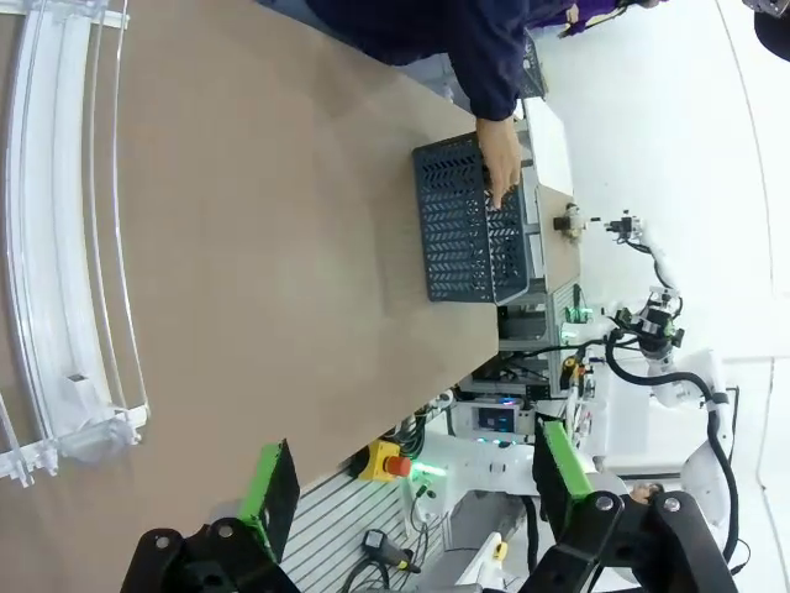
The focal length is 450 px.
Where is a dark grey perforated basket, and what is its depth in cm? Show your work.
Pixel: (475, 246)
Endpoints: (463, 136), (482, 301)
Apparent span = √((482 - 463)² + (301 - 136)²) = 166 px
Real span ≈ 28.3 cm
Distance = focal length · real span / apparent span = 450 · 28.3 / 166 = 76.7 cm
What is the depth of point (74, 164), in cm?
27.4
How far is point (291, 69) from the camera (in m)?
0.491
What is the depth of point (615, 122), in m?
3.757
